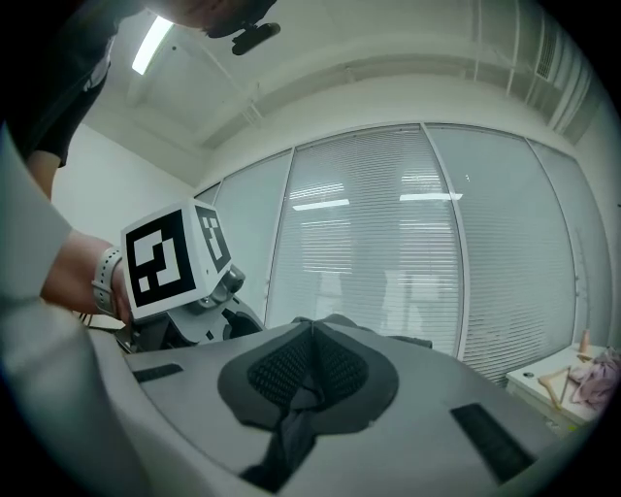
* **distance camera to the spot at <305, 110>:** 133.7 centimeters
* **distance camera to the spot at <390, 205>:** 73.5 centimeters
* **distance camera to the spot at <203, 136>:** 178.9 centimeters
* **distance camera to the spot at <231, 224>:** 123.4 centimeters
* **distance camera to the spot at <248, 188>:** 127.9 centimeters
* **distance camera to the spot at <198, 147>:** 196.0 centimeters
